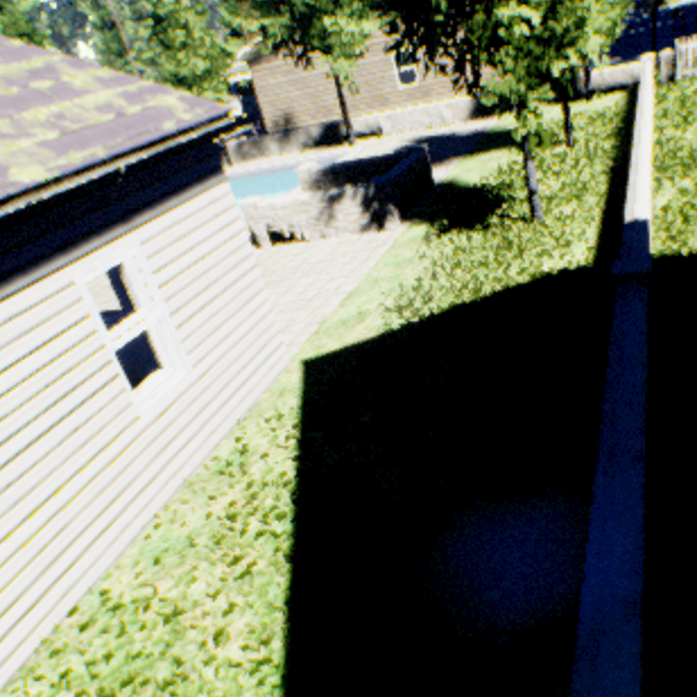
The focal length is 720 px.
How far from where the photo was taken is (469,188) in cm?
1770

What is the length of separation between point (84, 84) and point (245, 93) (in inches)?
2159

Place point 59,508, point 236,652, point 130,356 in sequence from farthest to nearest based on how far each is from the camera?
point 130,356 > point 59,508 > point 236,652

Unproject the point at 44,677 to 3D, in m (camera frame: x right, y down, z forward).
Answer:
(-2.46, 2.71, 6.08)

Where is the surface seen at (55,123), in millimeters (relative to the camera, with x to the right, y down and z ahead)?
(-2758, -2131, 7586)

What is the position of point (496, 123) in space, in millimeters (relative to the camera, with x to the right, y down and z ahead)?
(5342, -7854, 25729)

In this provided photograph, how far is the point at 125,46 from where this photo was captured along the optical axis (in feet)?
251

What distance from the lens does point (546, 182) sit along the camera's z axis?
16.7 m

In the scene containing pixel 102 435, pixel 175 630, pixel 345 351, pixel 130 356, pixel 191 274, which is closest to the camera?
pixel 175 630

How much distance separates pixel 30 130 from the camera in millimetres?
7313

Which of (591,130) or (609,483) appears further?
(591,130)

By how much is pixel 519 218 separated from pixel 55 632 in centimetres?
1127

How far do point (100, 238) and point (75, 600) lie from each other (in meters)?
3.49

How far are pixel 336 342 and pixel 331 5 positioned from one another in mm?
19550

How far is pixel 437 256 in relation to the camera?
44.2 feet

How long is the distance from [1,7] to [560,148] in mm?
30498

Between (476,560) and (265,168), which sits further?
(265,168)

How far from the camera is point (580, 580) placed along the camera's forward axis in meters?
5.31

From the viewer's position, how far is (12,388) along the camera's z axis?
6.55m

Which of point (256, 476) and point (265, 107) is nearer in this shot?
point (256, 476)

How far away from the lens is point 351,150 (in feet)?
90.2

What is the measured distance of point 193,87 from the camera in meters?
29.7

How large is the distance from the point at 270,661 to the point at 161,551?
222 centimetres
